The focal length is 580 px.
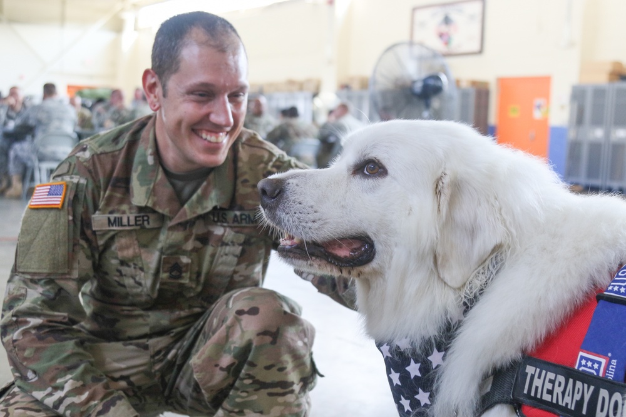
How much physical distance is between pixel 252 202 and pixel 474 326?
960mm

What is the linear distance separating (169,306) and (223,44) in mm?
914

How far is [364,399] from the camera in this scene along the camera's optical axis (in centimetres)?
249

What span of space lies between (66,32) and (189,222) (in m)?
22.1

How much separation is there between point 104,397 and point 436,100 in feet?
18.4

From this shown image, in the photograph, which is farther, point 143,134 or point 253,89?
point 253,89

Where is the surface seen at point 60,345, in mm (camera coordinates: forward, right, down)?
(1680, -731, 397)

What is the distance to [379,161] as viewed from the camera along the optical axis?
159 cm

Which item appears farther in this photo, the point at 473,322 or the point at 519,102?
the point at 519,102

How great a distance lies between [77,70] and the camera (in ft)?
71.2

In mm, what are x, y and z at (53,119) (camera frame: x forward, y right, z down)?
(8695, -3888, -1332)

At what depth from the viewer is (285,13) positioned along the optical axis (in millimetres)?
16766

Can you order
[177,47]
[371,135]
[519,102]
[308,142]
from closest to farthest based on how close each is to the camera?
[371,135]
[177,47]
[308,142]
[519,102]

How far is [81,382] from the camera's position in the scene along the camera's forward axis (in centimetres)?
164

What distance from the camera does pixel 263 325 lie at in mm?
1750

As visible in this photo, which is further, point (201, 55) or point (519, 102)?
point (519, 102)

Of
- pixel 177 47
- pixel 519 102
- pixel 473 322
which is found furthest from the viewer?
pixel 519 102

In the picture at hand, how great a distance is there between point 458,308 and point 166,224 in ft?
3.36

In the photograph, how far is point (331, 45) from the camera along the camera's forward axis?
49.7 feet

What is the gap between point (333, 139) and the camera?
29.8 ft

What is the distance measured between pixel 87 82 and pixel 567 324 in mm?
23331

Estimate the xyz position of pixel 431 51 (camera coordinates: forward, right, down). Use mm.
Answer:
(6590, 1340, -1784)

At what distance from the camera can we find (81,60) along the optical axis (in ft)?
71.6
